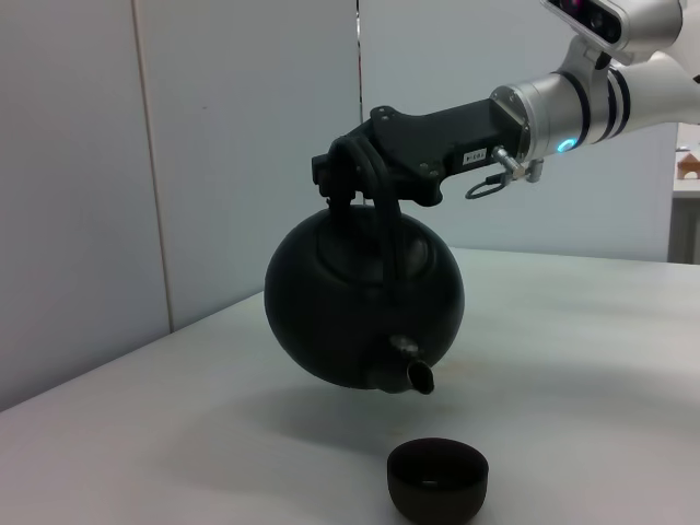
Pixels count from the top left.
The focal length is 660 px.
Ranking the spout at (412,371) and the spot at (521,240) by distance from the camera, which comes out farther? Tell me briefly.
Farther: the spot at (521,240)
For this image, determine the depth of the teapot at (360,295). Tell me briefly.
The camera is 0.381m from the teapot at (360,295).
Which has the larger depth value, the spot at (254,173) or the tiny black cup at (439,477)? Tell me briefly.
It would be the spot at (254,173).
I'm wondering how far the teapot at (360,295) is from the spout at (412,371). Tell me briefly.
My estimate is 0.052m.
